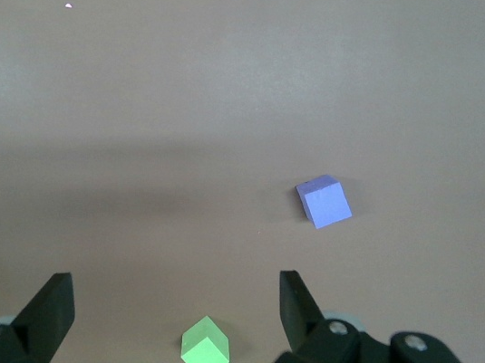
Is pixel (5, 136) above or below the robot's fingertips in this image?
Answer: In the image, pixel (5, 136) is above the robot's fingertips.
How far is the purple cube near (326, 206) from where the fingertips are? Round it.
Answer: 43 centimetres away.
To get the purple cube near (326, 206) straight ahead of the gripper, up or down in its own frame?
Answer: The gripper should go down.
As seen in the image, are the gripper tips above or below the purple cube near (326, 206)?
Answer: The gripper tips appear below the purple cube near (326, 206) in the image.
